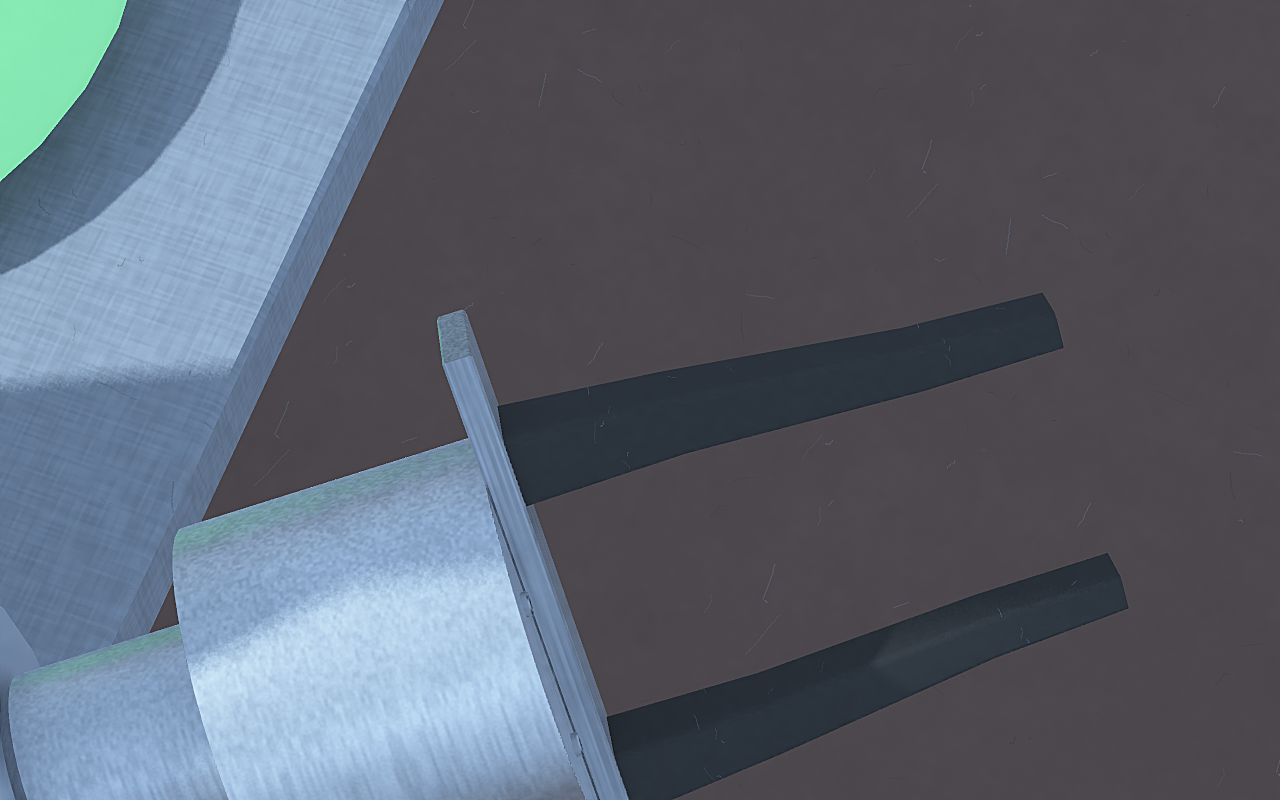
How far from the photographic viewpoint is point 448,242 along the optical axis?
1853 mm

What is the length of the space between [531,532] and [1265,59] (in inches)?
56.29

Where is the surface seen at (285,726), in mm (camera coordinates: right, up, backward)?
(-67, -62, -560)

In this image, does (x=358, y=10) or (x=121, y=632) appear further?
(x=358, y=10)

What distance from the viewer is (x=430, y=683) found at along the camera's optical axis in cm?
56.0

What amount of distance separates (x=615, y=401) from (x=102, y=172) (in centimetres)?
27.8

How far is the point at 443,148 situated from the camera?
1.883m

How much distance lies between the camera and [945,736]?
5.621 feet

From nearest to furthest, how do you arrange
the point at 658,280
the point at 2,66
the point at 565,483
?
the point at 565,483, the point at 2,66, the point at 658,280

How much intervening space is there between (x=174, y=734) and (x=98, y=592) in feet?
0.593

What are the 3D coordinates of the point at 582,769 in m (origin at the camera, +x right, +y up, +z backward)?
(-0.012, -0.074, -0.592)

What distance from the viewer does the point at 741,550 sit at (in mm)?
1763

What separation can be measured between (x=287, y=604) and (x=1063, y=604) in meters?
0.159

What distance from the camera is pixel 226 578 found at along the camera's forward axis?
1.875 ft

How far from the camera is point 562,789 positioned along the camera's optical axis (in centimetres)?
57.3

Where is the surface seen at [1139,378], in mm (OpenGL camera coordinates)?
(307, 13, -1817)

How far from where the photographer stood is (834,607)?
1748 mm

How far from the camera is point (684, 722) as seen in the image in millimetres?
609

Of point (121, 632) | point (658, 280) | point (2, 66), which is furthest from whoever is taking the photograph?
point (658, 280)

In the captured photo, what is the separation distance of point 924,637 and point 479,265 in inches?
49.47

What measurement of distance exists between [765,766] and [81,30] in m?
0.979

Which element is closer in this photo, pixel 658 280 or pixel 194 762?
pixel 194 762
